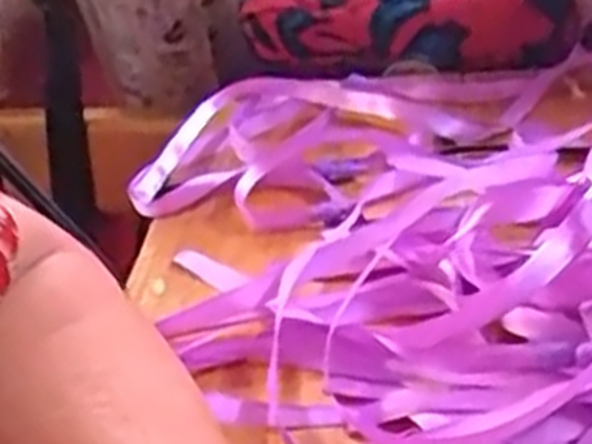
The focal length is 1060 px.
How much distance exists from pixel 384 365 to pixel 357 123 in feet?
0.603

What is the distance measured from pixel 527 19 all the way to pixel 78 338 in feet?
1.205

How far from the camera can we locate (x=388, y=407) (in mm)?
344

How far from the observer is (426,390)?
34.3cm

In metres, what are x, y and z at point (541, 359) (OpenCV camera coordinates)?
(0.076, 0.042, 0.325)

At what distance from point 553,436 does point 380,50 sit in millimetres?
324

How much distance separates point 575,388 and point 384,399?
0.066 m

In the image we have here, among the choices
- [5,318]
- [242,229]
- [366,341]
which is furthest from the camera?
[242,229]

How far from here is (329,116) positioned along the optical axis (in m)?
0.530

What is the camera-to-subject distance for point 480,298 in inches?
14.43

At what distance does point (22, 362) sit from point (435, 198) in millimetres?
212

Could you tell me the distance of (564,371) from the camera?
31.8 cm

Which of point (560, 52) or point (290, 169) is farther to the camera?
point (560, 52)

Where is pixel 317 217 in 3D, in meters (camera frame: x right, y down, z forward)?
(0.009, -0.002, 0.463)

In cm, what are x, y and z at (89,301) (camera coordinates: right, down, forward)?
(-5.7, 2.2, 29.7)

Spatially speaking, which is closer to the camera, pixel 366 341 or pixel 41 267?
pixel 41 267

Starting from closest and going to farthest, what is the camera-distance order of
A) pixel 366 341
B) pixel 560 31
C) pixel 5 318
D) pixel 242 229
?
pixel 5 318
pixel 366 341
pixel 242 229
pixel 560 31

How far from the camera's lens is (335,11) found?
57.7cm

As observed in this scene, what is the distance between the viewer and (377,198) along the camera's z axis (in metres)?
0.456

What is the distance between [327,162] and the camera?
19.48 inches

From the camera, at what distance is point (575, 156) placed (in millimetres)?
486

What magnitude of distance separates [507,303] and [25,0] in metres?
0.391

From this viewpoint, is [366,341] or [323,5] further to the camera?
[323,5]
